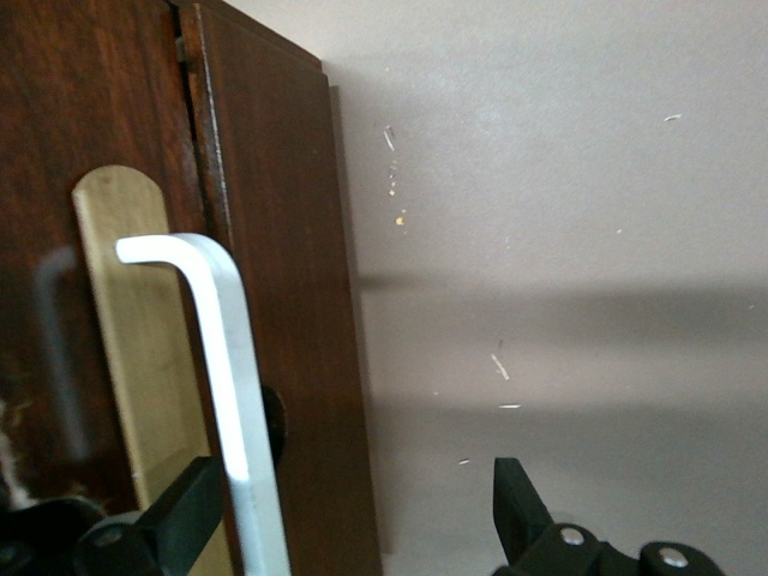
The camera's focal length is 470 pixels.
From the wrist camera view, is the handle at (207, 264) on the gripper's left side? yes
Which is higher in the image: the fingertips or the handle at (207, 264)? the handle at (207, 264)
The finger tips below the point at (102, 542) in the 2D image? no
